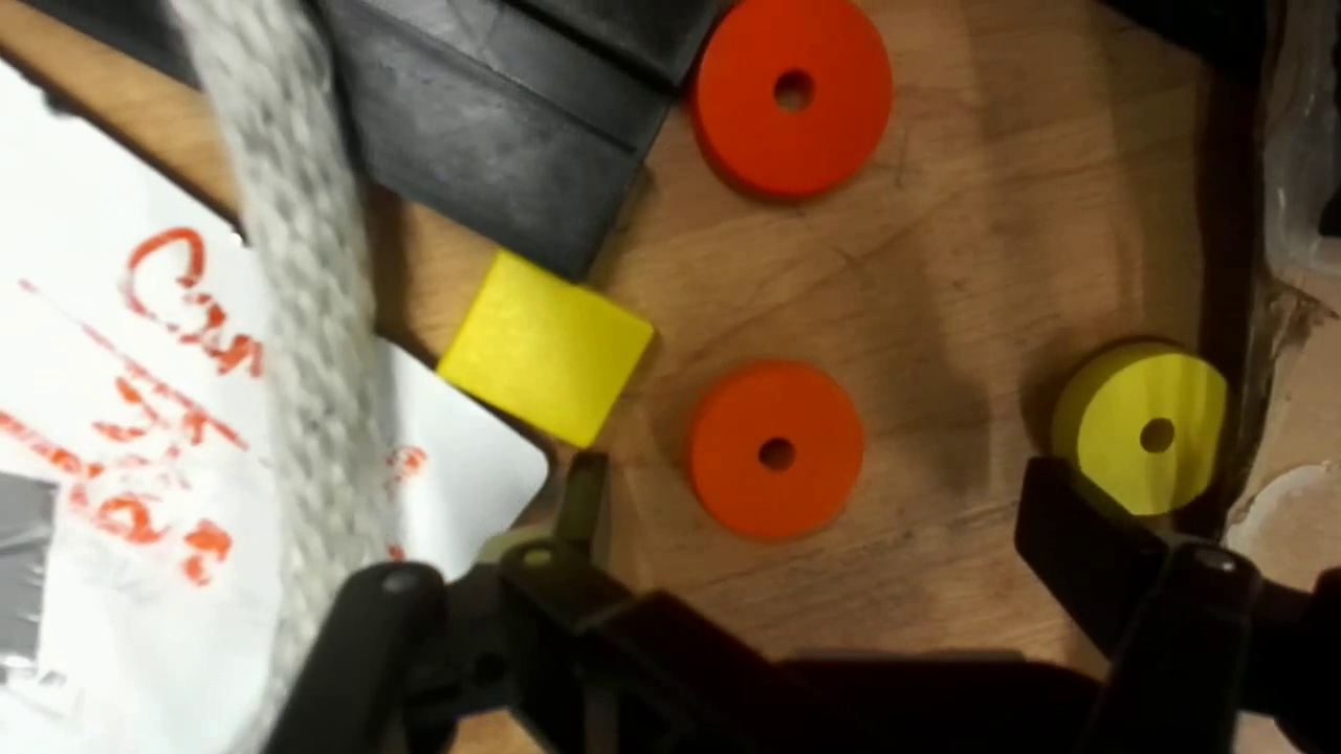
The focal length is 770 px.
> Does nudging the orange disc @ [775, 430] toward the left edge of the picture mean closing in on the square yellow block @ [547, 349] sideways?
yes
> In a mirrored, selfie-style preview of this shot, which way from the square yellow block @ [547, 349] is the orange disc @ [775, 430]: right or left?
left
